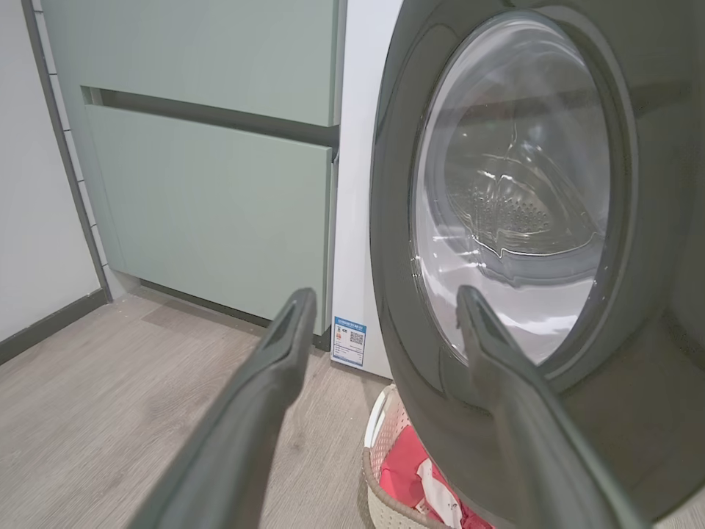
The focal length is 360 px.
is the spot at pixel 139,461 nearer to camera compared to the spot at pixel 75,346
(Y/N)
Y

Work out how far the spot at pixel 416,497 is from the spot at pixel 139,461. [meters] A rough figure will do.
I'd say 0.46 m.

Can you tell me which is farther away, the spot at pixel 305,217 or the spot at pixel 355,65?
The spot at pixel 305,217 is deeper.

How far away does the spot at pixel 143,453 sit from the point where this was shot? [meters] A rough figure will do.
Around 0.65 m.

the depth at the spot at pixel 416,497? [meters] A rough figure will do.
Maybe 0.52 m.

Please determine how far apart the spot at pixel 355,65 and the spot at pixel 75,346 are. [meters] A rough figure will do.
They're about 0.85 m apart.

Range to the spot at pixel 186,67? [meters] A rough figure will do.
Approximately 0.59 m.

